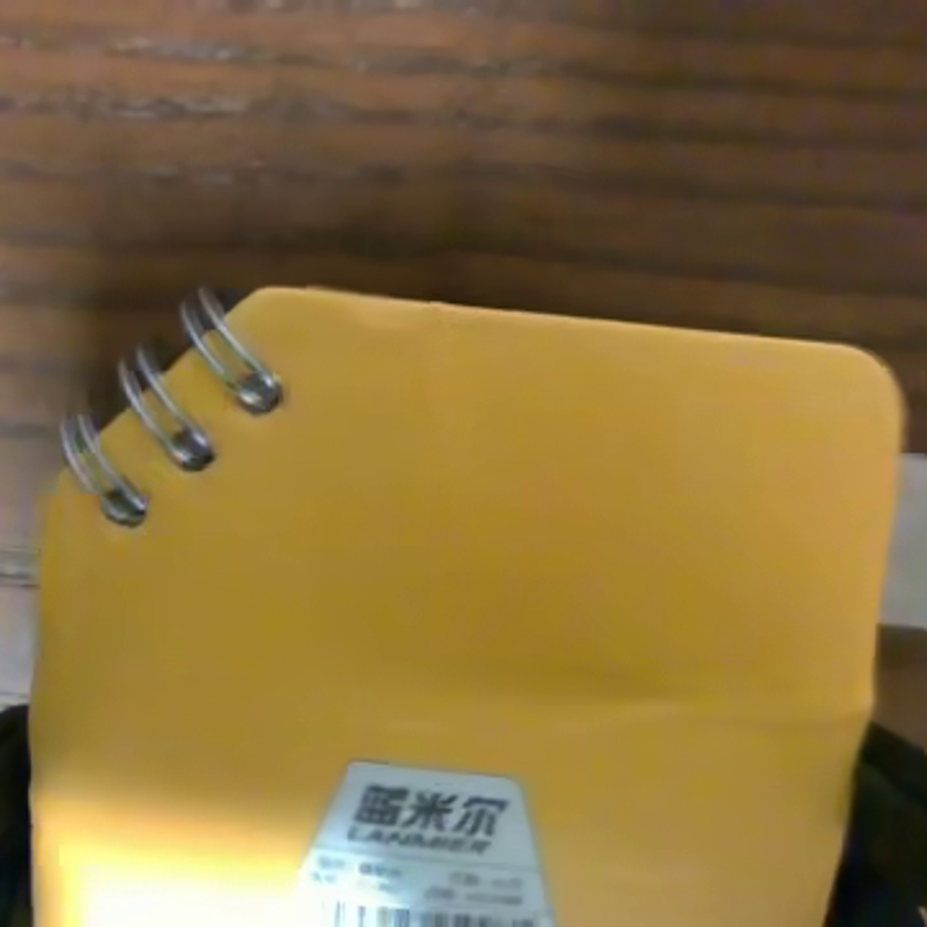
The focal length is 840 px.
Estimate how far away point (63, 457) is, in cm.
9.4
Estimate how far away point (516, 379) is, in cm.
7.7
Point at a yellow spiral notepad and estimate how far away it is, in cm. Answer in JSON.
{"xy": [482, 567], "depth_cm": 7.7}
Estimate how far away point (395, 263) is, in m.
0.090
